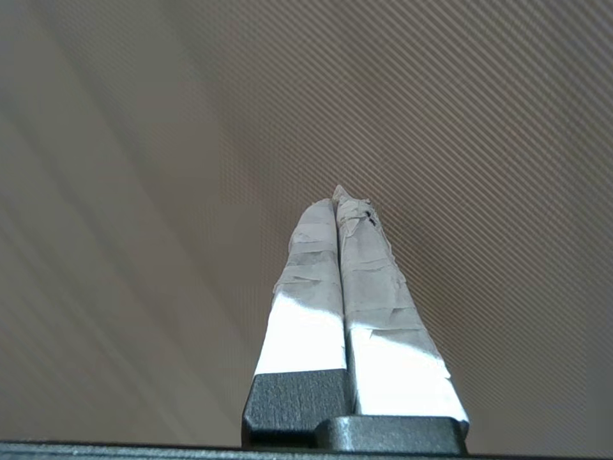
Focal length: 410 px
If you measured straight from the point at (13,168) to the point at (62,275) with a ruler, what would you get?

9.4cm

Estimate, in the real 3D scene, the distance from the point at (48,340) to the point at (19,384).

17.7cm

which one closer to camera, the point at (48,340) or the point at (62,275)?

the point at (62,275)

